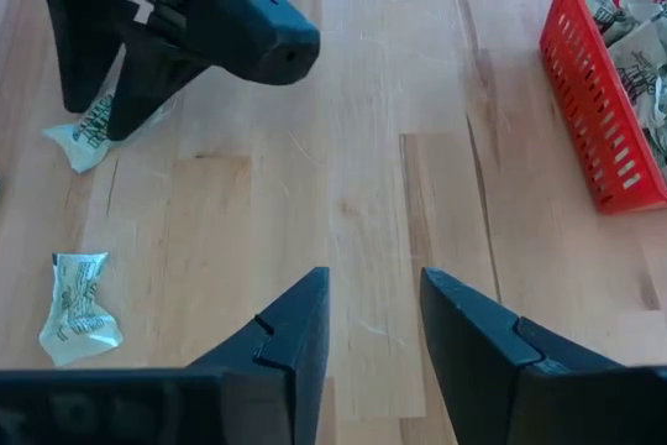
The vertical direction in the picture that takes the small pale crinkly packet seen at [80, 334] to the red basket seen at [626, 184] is up.
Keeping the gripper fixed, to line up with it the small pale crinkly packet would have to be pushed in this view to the right.
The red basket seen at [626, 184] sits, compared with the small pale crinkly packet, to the right in the photo.
